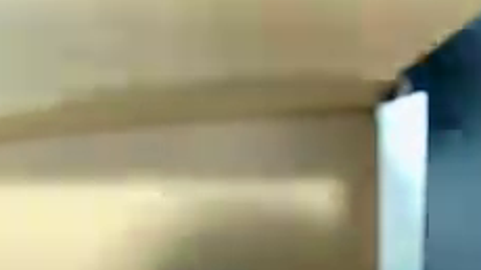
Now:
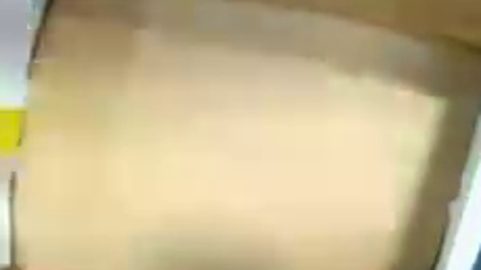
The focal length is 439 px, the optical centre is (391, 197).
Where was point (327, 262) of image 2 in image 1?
out of view
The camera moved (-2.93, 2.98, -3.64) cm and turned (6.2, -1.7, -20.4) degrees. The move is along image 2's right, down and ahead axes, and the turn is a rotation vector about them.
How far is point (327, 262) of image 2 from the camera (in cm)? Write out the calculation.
In image 1: out of view, so can't triangulate
Depth ~ 14.3 cm
